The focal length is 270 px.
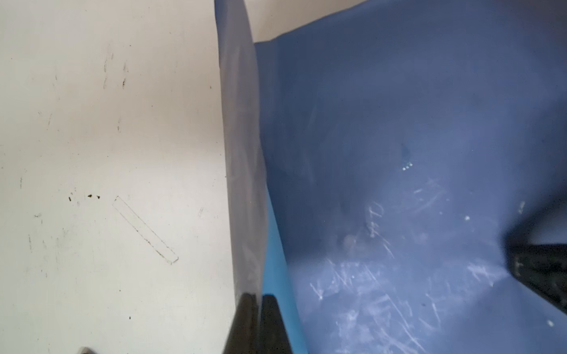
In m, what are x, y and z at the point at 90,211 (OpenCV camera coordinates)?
(-0.208, 0.035, 0.272)

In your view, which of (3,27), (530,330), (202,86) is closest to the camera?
(530,330)

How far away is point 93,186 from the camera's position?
10.60 inches

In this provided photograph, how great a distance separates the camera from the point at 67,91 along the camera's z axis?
270 millimetres

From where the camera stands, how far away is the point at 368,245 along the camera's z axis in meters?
0.137

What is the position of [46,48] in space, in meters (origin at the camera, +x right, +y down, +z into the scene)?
(-0.271, -0.138, 0.273)

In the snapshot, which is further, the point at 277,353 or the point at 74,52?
the point at 74,52

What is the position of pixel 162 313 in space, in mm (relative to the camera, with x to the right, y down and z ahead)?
(-118, 123, 258)

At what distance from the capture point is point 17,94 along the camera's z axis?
288 mm

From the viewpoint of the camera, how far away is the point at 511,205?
0.123m

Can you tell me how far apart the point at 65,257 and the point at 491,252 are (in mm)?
374

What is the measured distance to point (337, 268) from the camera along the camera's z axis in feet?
0.465

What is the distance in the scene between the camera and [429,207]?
130mm

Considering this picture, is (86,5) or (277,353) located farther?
(86,5)

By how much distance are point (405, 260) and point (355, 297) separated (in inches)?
1.19

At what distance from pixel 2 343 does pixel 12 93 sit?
29.2cm

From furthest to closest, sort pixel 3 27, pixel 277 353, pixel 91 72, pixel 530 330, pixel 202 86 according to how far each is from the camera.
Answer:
pixel 3 27, pixel 91 72, pixel 202 86, pixel 530 330, pixel 277 353

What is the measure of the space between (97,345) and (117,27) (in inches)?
12.33

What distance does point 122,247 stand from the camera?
0.870ft

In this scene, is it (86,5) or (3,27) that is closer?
(86,5)

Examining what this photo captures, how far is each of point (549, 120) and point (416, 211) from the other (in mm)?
60

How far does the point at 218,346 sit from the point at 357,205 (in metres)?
0.195

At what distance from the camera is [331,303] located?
0.144 meters
